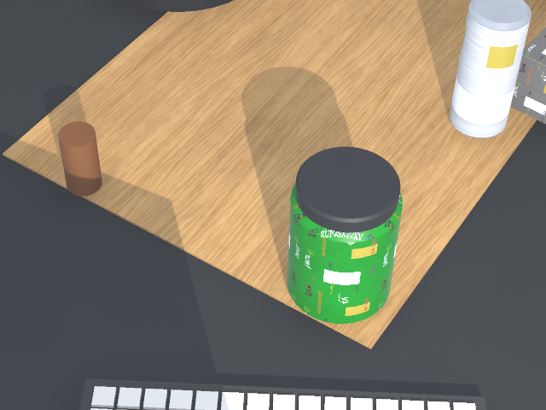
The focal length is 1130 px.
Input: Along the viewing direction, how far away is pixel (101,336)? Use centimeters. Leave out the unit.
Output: 89.2
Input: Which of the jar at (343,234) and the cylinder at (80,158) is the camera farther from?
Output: cylinder
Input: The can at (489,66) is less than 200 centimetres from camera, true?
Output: Yep.
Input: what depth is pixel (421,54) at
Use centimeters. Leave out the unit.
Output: 112.8
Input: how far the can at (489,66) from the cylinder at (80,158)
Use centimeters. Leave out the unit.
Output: 35.9
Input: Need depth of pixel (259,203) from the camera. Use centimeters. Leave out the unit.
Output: 98.8
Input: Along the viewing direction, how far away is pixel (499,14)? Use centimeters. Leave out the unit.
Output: 95.7
